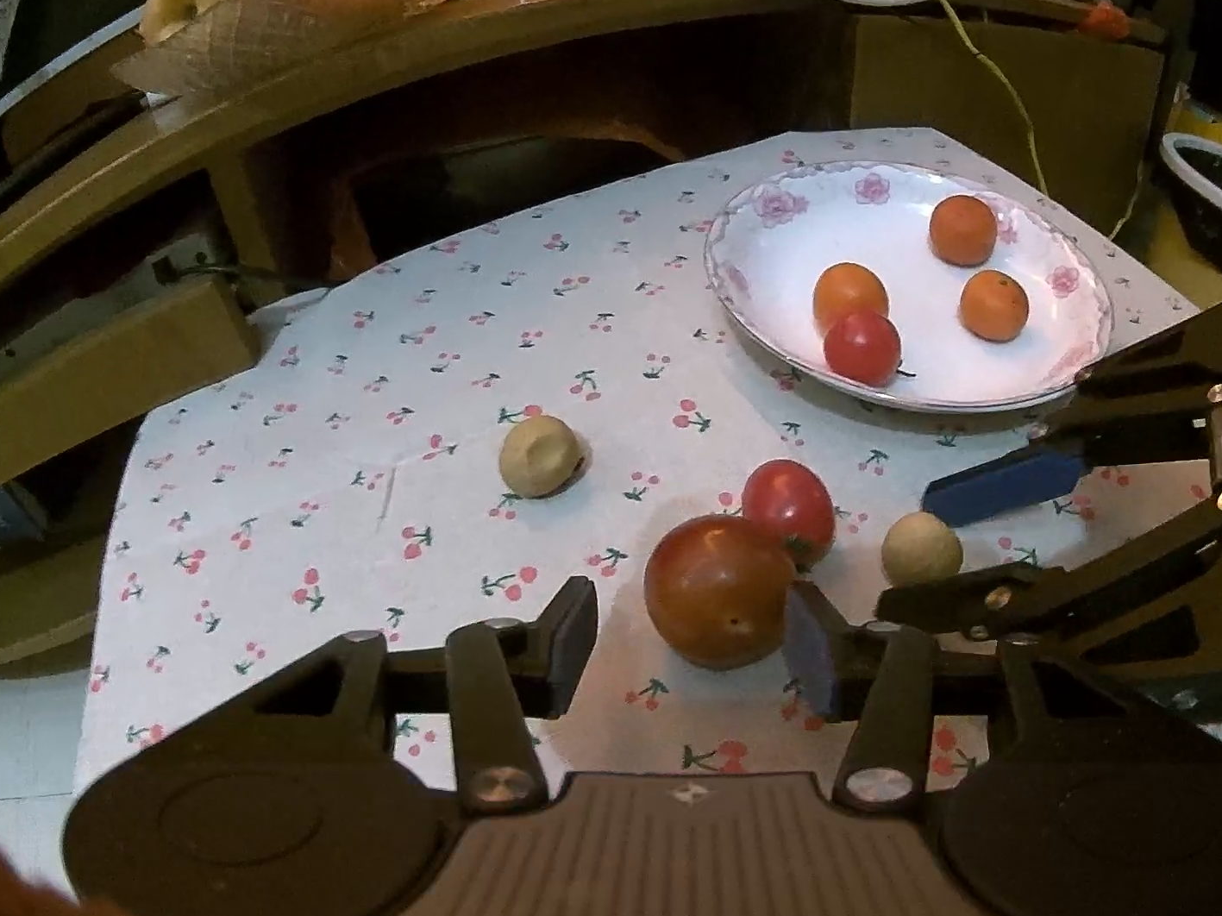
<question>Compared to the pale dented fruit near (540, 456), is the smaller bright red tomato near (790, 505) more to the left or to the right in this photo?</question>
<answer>right</answer>
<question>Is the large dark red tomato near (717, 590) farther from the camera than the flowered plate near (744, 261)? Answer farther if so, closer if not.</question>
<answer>closer</answer>
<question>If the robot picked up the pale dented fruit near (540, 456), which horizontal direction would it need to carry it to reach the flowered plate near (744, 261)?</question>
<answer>right</answer>
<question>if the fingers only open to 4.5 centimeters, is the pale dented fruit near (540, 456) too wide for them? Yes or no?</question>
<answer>no</answer>
